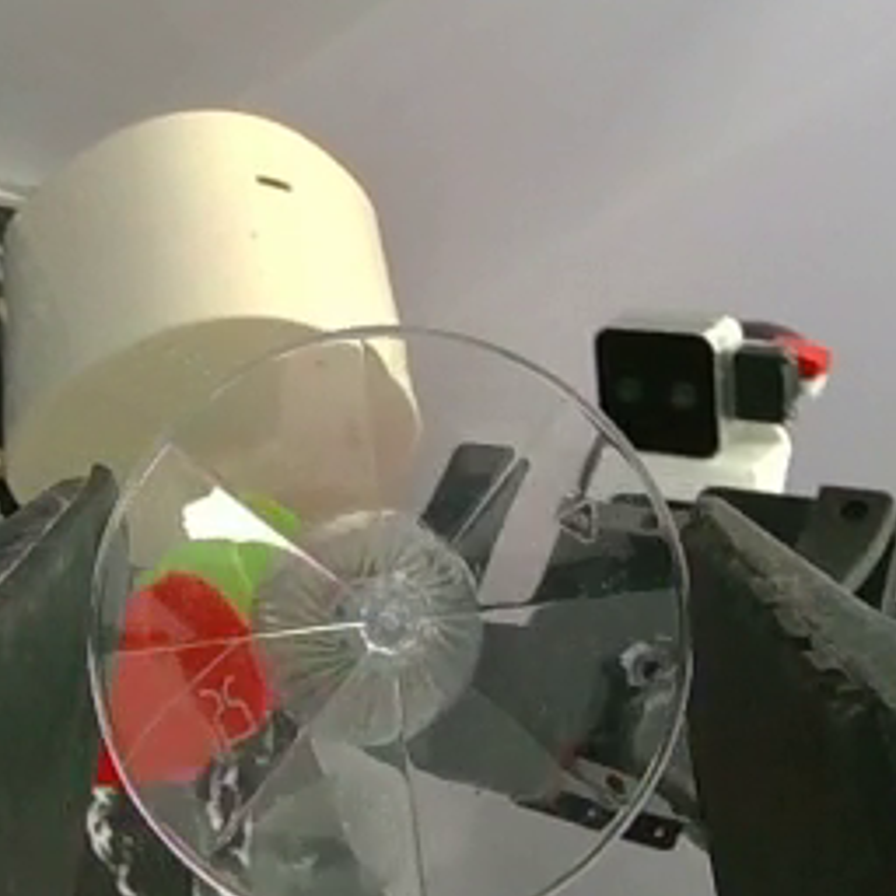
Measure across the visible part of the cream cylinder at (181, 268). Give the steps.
True size ≈ 23.5 cm
Endpoints: (5, 370), (348, 173)
Size in the image = √((348 - 5)² + (370 - 173)²) = 396 px
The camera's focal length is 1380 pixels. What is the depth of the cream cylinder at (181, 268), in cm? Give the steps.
Distance from the camera = focal length · true size / size in the image = 1380 · 23.5 / 396 = 81.9 cm
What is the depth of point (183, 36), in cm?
97.8
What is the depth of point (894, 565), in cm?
37.0
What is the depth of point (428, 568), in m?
0.142
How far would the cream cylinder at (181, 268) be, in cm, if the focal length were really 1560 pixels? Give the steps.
Distance from the camera = focal length · true size / size in the image = 1560 · 23.5 / 396 = 92.6 cm
